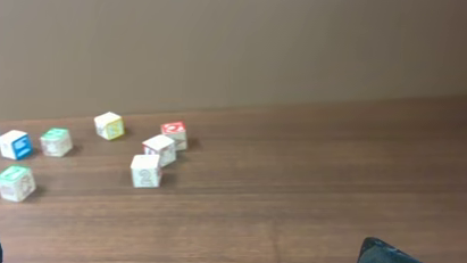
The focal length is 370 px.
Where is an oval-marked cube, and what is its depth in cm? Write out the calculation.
Position in the image: (15, 183)
Edge pixels: (10, 166), (21, 201)
Apparent size = sqrt((21 - 10)^2 + (201 - 166)^2) = 37 px
Physical size: about 4.4 cm
Depth = focal length * physical size / apparent size = 370 * 4.4 / 37 = 44.0 cm
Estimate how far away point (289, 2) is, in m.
0.56
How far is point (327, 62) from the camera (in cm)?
59.2
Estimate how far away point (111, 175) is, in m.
0.47
